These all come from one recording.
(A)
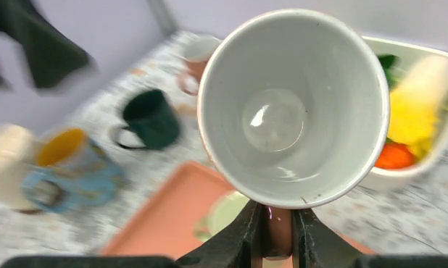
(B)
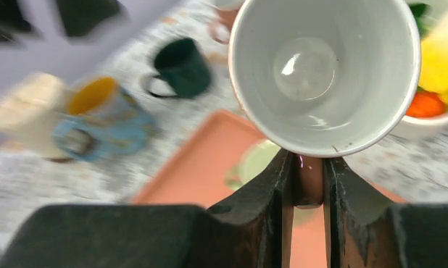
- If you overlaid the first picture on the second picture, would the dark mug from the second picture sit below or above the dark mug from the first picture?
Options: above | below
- above
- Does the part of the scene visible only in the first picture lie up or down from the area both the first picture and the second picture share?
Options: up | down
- up
